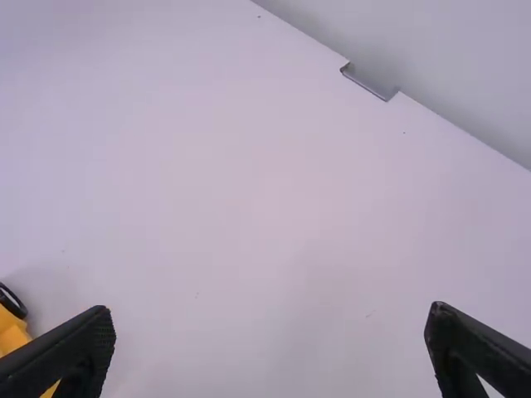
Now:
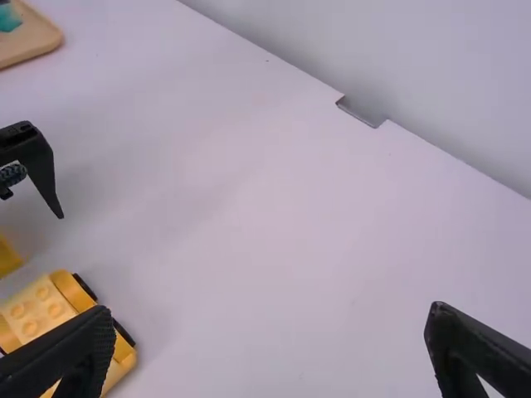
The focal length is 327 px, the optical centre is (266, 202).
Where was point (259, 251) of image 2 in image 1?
[248, 250]
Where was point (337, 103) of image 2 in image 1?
[341, 70]
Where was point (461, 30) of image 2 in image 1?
out of view
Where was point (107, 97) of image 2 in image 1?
[57, 48]
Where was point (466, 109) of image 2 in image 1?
[496, 82]
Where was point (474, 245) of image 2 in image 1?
[505, 243]
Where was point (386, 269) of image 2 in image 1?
[405, 274]
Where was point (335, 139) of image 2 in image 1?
[340, 112]
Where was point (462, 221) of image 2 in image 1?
[490, 215]
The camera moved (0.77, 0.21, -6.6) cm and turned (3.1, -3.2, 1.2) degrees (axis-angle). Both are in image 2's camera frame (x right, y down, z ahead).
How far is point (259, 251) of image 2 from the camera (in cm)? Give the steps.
Match in image 1: (248, 250)
Lens distortion: small
Corrected for the turn = (248, 250) rotated by (-3.1, 3.2, -1.2) degrees = (267, 268)
Shift in y = 268 - 251 = 17 px
Pixels from centre = 268 - 202 = 66 px
Depth = (focal length * move down - pixels from centre * move ahead) / shift = (327 * 0.21 - 66 * (-6.6)) / 17 = (68.67 - (-435.6)) / 17 = 504.27 / 17 = 29.7 cm
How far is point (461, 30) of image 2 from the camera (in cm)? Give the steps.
Match in image 1: out of view, so can't triangulate
Depth by eye ≈ 33.2 cm
